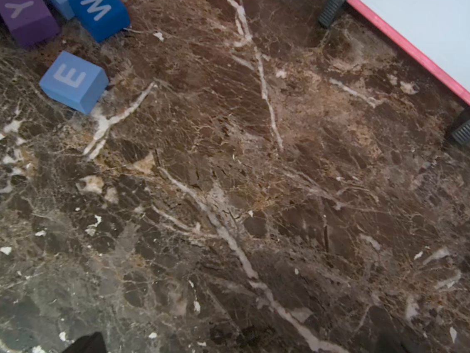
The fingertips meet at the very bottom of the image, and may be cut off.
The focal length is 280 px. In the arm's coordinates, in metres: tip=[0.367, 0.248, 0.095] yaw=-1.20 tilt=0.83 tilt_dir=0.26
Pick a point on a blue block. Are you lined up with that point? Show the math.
Blue block: pixel (74, 82)
Going straight down, the gripper lands at: (220, 330)
Offset right in the image ≈ -0.103 m
Offset up in the image ≈ 0.142 m
Image right, in the arm's axes = (cos(yaw), sin(yaw)) = (cos(-1.20), sin(-1.20)) = (0.362, -0.932)
Image up, in the arm's axes = (-sin(yaw), cos(yaw)) = (0.932, 0.362)
Move = offset right × image right + offset up × image up = -0.103 × (0.362, -0.932) + 0.142 × (0.932, 0.362) = (0.095, 0.147) m
New position = tip + move = (0.367, 0.248) + (0.095, 0.147) = (0.462, 0.395) m
Length of the move = √(0.095² + 0.147²) = 0.175 m
Lined up (within 0.02 m)? 0.175 ≥ 0.02, so no
